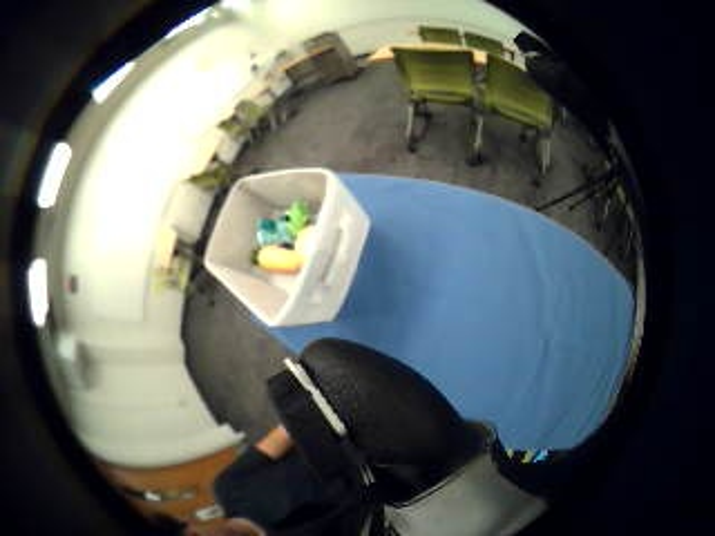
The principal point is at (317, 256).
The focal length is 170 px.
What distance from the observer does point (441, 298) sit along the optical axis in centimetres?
25.2

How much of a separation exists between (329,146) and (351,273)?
1.703 m

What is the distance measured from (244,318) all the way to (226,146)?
265.5cm

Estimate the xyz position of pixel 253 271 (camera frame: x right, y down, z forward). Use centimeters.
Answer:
(-18.2, 4.1, 47.1)

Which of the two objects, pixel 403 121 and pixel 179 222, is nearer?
pixel 403 121

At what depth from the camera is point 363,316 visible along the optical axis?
0.315m

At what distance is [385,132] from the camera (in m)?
1.297

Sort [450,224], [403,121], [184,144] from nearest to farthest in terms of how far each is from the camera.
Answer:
[450,224] < [403,121] < [184,144]

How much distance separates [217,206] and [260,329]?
1.912 metres

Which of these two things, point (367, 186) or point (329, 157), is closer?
point (367, 186)

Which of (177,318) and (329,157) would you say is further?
(177,318)

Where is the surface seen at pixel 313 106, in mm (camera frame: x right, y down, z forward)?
(-60, -2231, 2028)

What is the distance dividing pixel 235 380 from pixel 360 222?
74.50 inches

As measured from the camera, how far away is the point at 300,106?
2.224 metres

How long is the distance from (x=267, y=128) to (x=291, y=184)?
123.13 inches

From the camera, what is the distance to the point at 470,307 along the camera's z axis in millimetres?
221

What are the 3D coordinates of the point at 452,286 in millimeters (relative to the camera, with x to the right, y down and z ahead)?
(229, 52, 246)

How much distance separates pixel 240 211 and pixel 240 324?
4.708 ft

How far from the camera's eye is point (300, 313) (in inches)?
9.29

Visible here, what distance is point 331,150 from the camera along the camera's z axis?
154.2cm

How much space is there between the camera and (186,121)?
1669 millimetres

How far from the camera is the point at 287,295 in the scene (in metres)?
0.374

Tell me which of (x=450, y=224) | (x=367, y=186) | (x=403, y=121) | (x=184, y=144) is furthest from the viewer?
(x=184, y=144)
